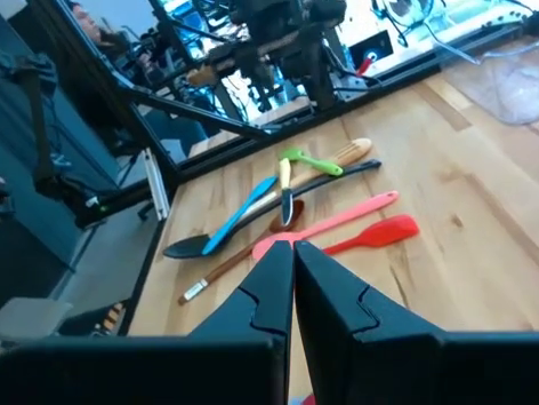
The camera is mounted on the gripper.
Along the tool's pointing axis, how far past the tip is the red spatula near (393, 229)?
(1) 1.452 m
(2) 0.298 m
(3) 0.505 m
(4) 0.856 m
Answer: 2
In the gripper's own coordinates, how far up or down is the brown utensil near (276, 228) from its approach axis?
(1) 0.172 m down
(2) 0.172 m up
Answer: 1
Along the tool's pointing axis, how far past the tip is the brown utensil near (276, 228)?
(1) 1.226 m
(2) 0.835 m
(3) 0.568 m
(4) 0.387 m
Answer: 4
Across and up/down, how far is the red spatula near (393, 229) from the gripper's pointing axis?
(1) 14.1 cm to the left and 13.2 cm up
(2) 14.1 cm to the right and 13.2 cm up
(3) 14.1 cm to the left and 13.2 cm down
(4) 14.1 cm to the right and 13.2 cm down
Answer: 4
